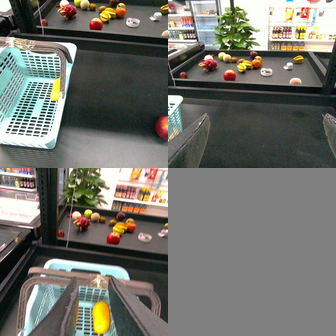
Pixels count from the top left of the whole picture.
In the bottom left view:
Which one is more in the foreground, the mango seen at <100, 316> or point <35, 248>? Tell me briefly.
the mango seen at <100, 316>
How far is the mango seen at <100, 316> from point <90, 214> in metres? No need to be exact. Tell me briefly.
About 1.09 m.
Give me the depth of point <90, 214>. Answer in metres. No need to be exact. Tell me briefly.
Maybe 1.40 m.
How far off is point <52, 289> from whoever took this picture in metres? No need to be exact. Tell me briefly.
0.54 m from the camera.
